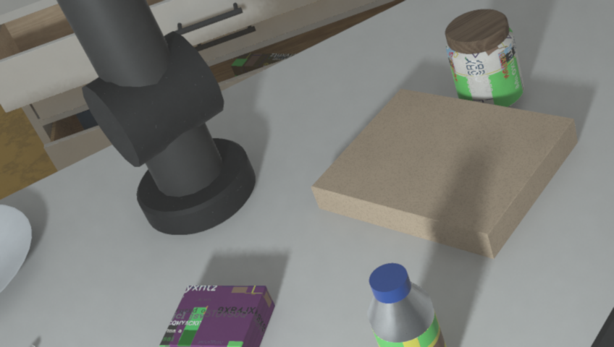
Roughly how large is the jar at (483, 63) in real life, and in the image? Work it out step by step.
Actual size ≈ 10.2 cm
Edges: (473, 10), (492, 104)
Size in pixels = √((492 - 473)² + (104 - 10)²) = 96 px
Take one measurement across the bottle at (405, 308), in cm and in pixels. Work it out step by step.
Actual size ≈ 4.9 cm
Edges: (369, 320), (430, 300)
Size in pixels = √((430 - 369)² + (320 - 300)²) = 64 px
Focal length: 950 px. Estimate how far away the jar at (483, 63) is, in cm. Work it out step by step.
Depth = focal length × actual size / size in pixels = 950 × 10.2 / 96 = 100.9 cm
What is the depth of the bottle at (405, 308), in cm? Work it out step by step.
Depth = focal length × actual size / size in pixels = 950 × 4.9 / 64 = 72.7 cm
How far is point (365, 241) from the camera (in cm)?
92.9
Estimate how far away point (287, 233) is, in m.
0.97
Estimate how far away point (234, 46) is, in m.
1.92
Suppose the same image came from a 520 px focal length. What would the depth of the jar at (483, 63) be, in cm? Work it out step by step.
Depth = focal length × actual size / size in pixels = 520 × 10.2 / 96 = 55.2 cm
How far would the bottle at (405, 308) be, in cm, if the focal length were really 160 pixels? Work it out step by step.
Depth = focal length × actual size / size in pixels = 160 × 4.9 / 64 = 12.2 cm
